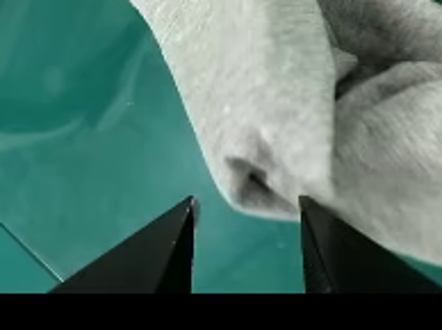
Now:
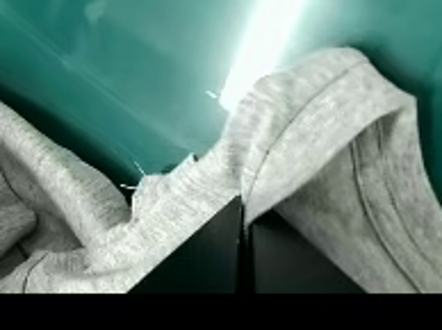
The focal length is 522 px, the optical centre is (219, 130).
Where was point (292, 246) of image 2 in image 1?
on the gripper
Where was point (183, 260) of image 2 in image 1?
on the gripper
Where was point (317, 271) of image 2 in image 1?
on the gripper
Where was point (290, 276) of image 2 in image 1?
on the gripper
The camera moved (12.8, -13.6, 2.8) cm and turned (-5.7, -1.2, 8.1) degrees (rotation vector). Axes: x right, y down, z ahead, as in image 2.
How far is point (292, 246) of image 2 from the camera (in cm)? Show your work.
Same point in image 1: it moves with the camera, so can't triangulate
Depth ≈ 12.5 cm
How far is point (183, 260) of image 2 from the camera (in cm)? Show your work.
Same point in image 1: it moves with the camera, so can't triangulate
Depth ≈ 11.9 cm
